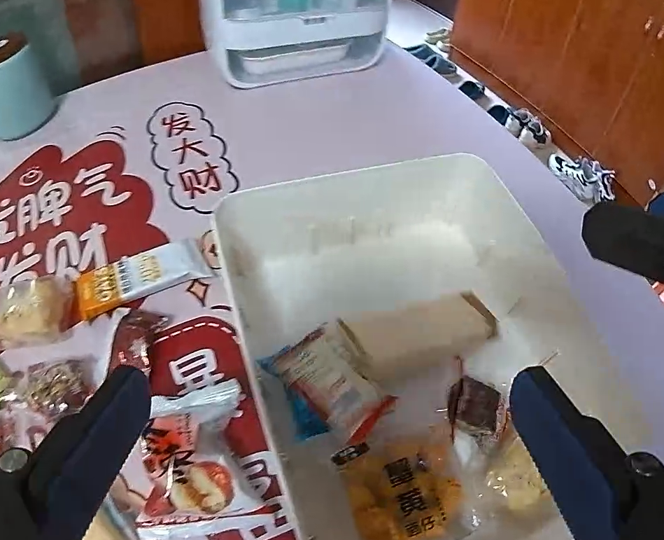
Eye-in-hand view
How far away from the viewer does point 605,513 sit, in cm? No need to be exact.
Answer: 6cm
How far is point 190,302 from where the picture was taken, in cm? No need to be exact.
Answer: 36cm
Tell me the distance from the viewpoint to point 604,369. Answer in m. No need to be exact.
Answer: 0.26m
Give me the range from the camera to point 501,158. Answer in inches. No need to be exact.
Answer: 20in
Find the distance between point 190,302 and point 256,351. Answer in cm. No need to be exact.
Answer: 8cm
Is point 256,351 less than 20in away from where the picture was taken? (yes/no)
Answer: yes
